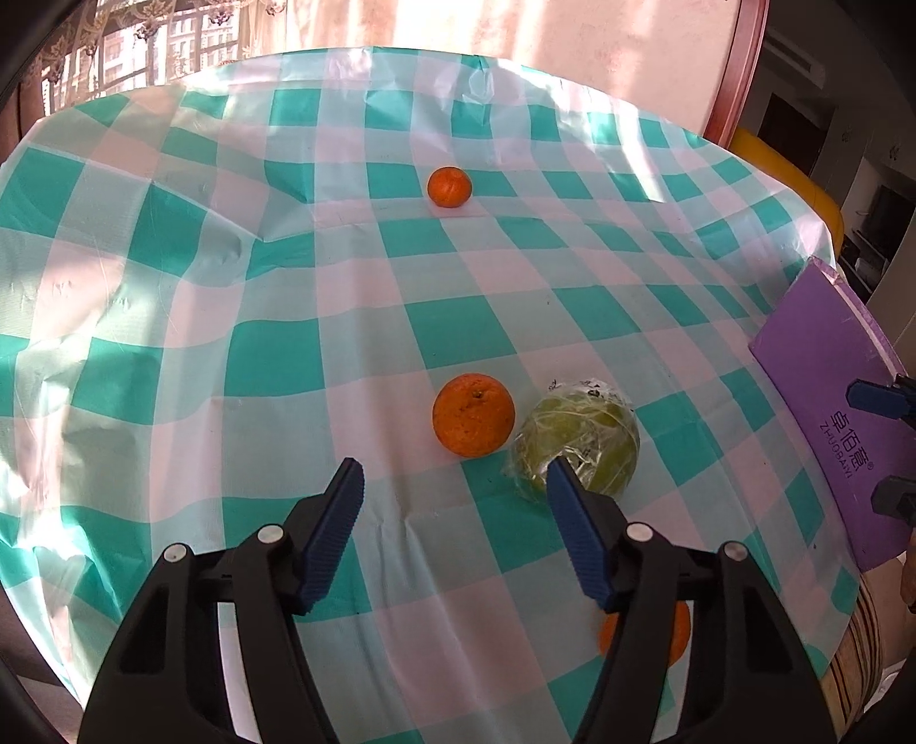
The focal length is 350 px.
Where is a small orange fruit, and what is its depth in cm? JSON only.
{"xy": [472, 411], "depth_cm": 14.3}
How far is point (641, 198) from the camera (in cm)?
41.3
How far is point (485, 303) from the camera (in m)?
0.23
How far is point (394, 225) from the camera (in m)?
0.29
